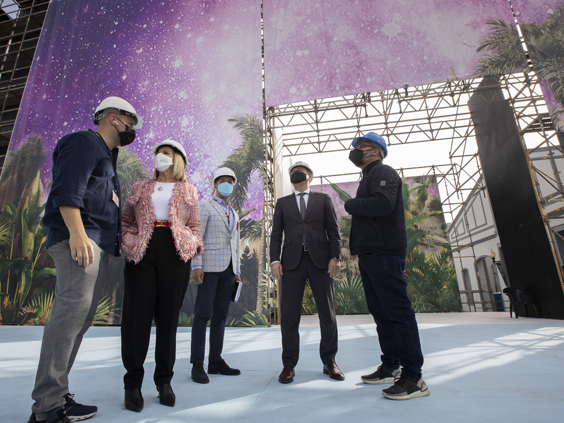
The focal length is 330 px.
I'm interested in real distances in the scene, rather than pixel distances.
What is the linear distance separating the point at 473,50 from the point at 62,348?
734 cm

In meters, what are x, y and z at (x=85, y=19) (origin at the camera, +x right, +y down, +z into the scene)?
(-4.51, -4.40, 7.34)

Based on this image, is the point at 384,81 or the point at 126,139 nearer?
the point at 126,139

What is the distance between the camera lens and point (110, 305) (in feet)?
18.8

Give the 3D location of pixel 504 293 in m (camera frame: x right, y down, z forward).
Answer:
(4.31, 1.59, 6.55)

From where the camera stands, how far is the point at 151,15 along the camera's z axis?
677 cm

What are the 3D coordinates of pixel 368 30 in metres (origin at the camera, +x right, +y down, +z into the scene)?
(1.61, -3.41, 6.28)

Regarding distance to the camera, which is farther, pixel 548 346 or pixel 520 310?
pixel 520 310

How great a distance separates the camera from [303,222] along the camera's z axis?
2.13 m

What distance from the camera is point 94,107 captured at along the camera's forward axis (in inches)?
263

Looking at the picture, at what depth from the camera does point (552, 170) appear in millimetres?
8984

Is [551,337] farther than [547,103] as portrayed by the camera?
No

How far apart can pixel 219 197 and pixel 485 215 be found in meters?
12.3

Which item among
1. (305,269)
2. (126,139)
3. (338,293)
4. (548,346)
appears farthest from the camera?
(338,293)

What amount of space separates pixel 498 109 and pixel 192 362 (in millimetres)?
7607

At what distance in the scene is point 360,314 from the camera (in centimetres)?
904

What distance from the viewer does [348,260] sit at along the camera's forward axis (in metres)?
9.54

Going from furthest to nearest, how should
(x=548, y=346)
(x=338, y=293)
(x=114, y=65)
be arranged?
1. (x=338, y=293)
2. (x=114, y=65)
3. (x=548, y=346)

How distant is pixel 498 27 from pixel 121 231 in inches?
286

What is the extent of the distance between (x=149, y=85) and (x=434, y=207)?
830 cm

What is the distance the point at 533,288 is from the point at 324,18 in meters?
6.33

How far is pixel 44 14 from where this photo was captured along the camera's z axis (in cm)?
1023

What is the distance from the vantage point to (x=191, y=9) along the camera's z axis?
21.7 feet
